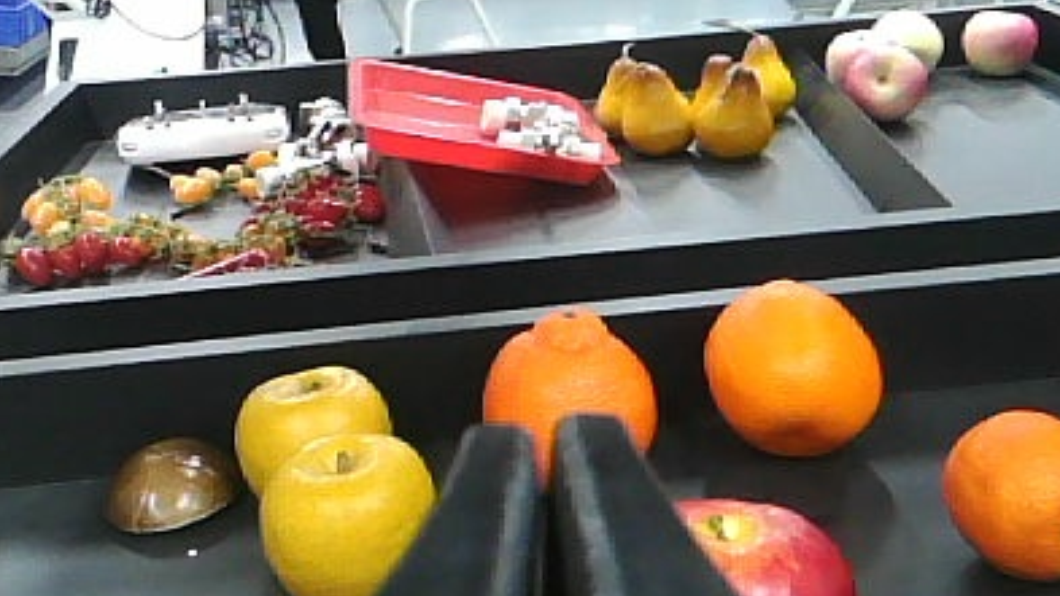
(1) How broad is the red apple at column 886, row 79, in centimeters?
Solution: 8.3 cm
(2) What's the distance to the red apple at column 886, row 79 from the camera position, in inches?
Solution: 52.7 in
